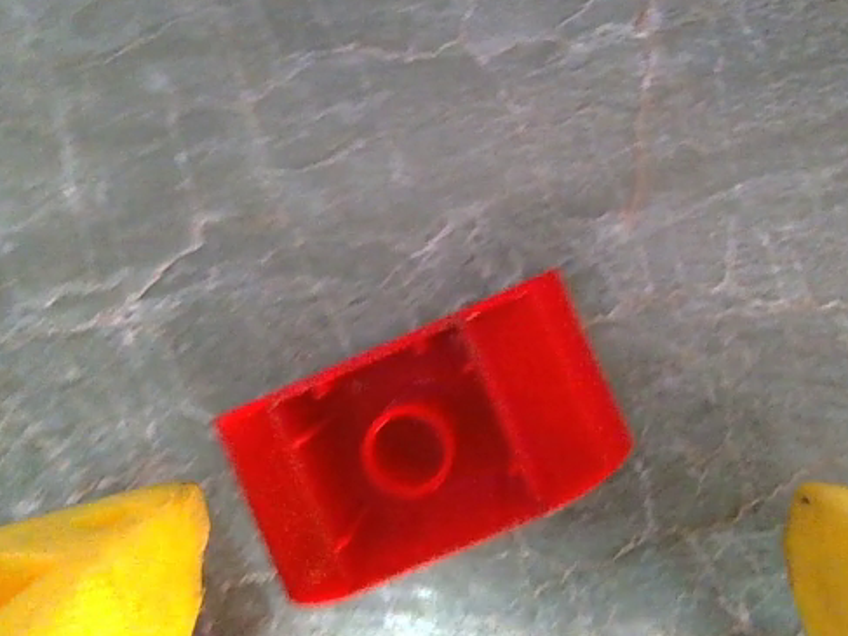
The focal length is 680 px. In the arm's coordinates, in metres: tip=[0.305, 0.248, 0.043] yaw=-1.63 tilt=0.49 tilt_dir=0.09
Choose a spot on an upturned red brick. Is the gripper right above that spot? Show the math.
Upturned red brick: pixel (427, 450)
Going straight down, the gripper lands at: (500, 504)
Offset right in the picture ≈ -0.010 m
Offset up in the picture ≈ 0.006 m
Picture right, in the arm's axes = (cos(yaw), sin(yaw)) = (cos(-1.63), sin(-1.63)) = (-0.059, -0.998)
Picture up, in the arm's axes = (-sin(yaw), cos(yaw)) = (0.998, -0.059)
Move = offset right * picture right + offset up * picture up = -0.010 * (-0.059, -0.998) + 0.006 * (0.998, -0.059) = (0.007, 0.010) m
Target = tip + move = (0.305, 0.248) + (0.007, 0.010) = (0.312, 0.258) m
Length of the move = sqrt(0.007^2 + 0.010^2) = 0.012 m
Lined up (within 0.02 m)? 0.012 < 0.02, so yes
